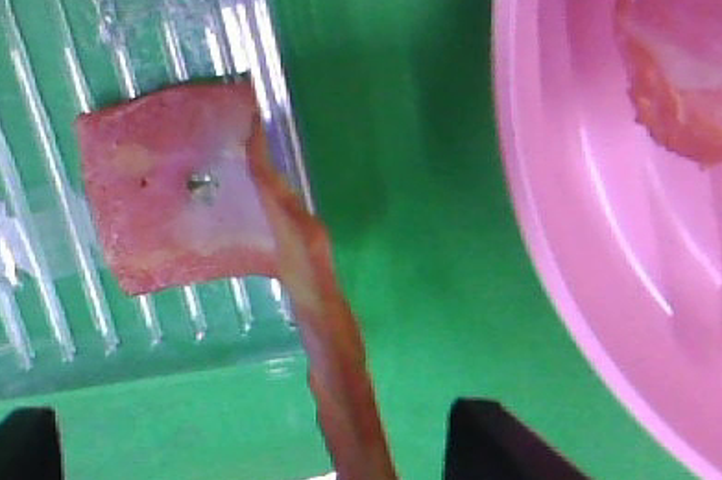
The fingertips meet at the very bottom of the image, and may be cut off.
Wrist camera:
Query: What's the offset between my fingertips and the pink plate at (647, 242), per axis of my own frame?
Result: right by 0.076m, up by 0.009m and forward by 0.057m
